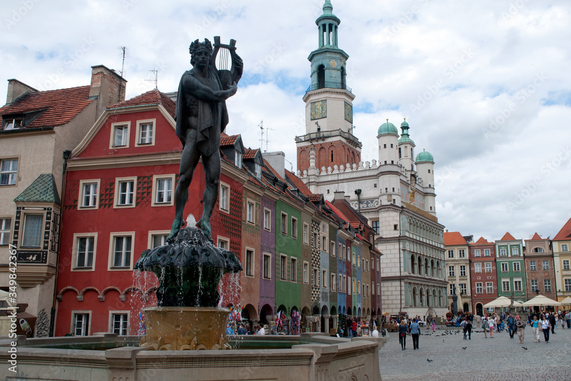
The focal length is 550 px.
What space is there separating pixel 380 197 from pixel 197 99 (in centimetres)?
6319

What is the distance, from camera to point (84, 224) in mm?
24609

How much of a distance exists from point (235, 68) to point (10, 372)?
18.3ft

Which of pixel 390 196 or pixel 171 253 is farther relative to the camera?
pixel 390 196

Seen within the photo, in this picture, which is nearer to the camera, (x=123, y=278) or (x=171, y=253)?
(x=171, y=253)

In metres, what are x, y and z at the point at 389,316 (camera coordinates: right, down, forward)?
(12.52, 15.18, 66.38)

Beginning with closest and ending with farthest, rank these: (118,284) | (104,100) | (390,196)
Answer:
(118,284)
(104,100)
(390,196)

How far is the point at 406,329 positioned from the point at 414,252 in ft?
148

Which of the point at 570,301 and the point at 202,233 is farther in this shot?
the point at 570,301

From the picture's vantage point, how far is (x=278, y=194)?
31.4m

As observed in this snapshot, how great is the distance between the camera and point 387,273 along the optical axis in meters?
70.8

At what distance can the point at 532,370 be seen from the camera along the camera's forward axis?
15.9m

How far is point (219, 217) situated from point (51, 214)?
7.32 metres

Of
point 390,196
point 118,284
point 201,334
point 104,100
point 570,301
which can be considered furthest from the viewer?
point 390,196

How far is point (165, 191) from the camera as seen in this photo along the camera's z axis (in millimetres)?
24016

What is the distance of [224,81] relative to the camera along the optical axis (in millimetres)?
9180

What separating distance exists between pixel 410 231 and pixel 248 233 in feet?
158

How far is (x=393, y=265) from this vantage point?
70438 millimetres

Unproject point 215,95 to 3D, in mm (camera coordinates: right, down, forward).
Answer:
(-1087, -1473, 8539)

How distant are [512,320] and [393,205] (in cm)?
3418

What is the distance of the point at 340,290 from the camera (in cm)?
4362

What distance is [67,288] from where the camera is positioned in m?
24.0

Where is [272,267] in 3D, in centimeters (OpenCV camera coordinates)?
(-74, 422, 3033)
